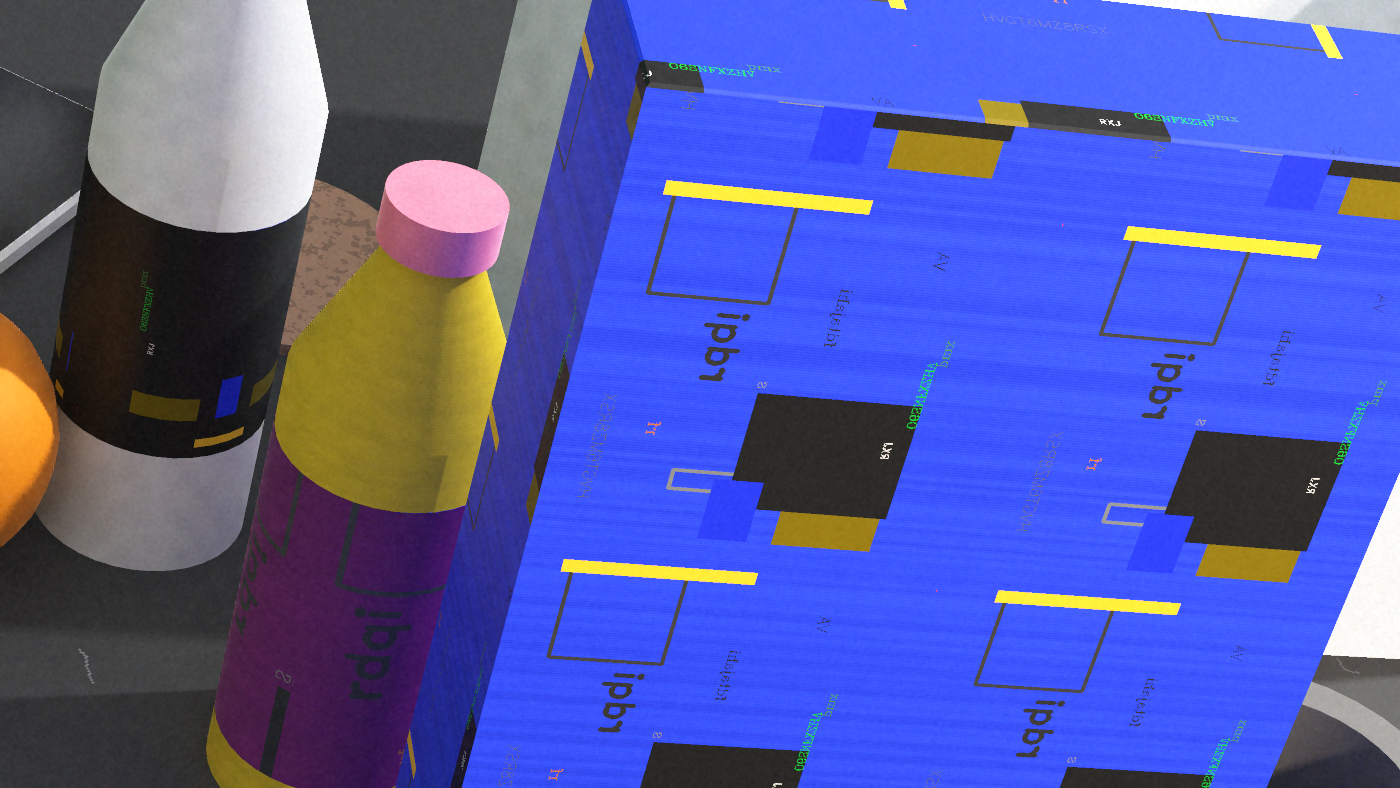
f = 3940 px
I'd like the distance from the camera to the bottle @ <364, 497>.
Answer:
Approximately 95.2 cm.
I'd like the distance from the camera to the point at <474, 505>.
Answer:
Approximately 90.6 cm.
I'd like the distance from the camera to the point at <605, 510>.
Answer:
Approximately 85.2 cm.
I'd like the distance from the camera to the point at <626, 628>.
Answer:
Approximately 87.4 cm.
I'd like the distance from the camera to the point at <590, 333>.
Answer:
Approximately 82.1 cm.
